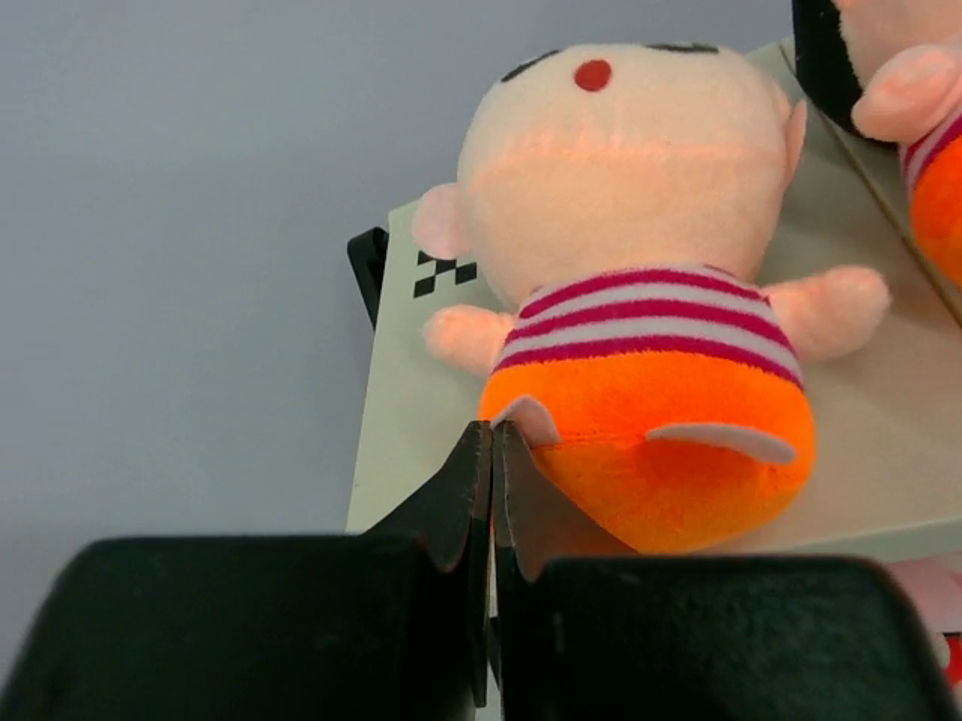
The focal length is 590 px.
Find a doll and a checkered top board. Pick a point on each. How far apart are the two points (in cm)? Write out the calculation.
Doll: at (626, 171), depth ≈ 15.3 cm
Checkered top board: at (883, 494), depth ≈ 16.0 cm
Difference in the image plane ≈ 11.3 cm
Depth difference = 16.0 − 15.3 = 0.7 cm
Straight-line distance = √(difference in the image plane² + depth difference²) = √(11.3² + 0.7²) = 11.3 cm
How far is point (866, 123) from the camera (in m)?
0.150
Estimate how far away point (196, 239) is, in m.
0.373
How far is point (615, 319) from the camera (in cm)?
14.3
